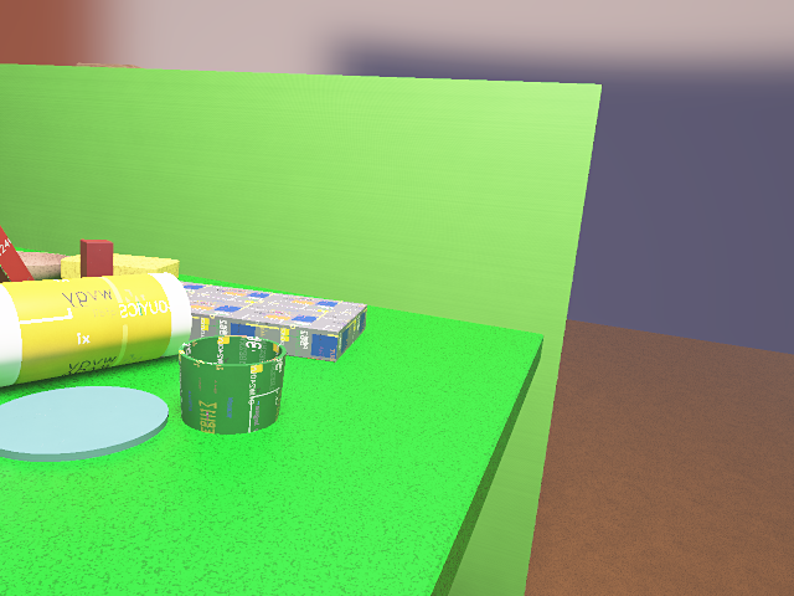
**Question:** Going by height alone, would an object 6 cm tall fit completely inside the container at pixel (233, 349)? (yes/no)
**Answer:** No.

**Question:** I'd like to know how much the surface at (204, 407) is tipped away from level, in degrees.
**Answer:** 86

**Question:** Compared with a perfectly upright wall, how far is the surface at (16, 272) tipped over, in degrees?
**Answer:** 0

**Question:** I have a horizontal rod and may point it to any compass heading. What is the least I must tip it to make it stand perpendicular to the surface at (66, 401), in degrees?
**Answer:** 90

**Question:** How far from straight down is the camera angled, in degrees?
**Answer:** 79

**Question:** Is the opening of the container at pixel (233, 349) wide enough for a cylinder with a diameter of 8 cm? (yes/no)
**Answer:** No.

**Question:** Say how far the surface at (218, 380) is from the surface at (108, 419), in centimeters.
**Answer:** 6

